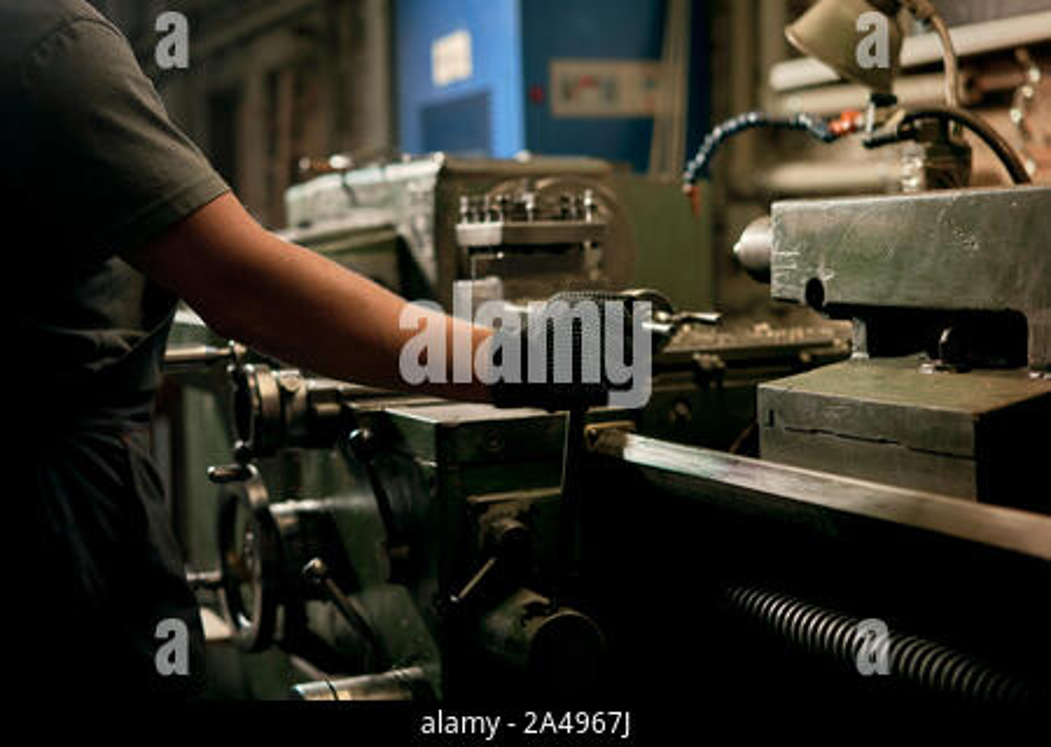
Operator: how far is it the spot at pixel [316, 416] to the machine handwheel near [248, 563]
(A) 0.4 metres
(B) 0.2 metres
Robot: A
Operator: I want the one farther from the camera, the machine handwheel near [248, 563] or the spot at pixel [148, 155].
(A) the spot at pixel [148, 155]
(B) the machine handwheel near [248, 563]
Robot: B
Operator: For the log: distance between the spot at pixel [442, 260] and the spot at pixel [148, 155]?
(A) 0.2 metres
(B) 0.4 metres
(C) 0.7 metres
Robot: C
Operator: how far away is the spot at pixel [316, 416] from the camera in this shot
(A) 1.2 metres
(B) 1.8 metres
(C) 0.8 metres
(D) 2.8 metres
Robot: B
